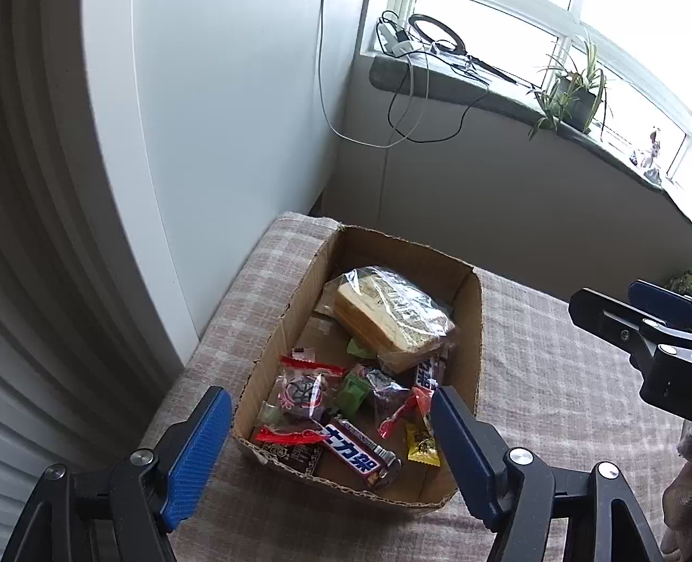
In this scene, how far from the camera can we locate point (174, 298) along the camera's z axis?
0.814 feet

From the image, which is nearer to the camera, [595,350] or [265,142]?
[265,142]

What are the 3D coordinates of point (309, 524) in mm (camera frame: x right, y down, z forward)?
(-27, 190, 206)

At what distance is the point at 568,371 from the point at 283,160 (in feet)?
1.58

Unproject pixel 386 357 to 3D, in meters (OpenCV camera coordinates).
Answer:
(0.034, 0.063, 0.265)

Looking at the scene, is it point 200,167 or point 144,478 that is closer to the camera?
point 144,478

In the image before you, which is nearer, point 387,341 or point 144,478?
point 144,478

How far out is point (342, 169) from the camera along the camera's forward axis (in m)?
0.81

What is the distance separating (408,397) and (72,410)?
38.0 centimetres

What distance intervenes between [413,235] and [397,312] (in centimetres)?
61.9

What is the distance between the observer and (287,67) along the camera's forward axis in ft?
1.08

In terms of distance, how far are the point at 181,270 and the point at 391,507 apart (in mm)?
251

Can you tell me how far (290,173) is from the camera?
482 mm

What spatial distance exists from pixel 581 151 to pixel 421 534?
2.677 feet

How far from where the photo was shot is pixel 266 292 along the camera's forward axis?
0.36 metres

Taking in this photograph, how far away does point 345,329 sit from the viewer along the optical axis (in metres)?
0.34

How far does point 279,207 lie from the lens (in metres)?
0.48

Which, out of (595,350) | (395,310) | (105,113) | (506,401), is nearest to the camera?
(105,113)

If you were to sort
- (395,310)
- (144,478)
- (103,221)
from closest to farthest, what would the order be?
(144,478), (103,221), (395,310)

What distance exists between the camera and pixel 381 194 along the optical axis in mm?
813

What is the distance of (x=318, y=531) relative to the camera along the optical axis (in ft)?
0.67

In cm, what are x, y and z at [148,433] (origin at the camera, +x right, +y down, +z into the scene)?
(-18.0, 13.7, 23.8)

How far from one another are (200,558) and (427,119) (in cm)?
81.9
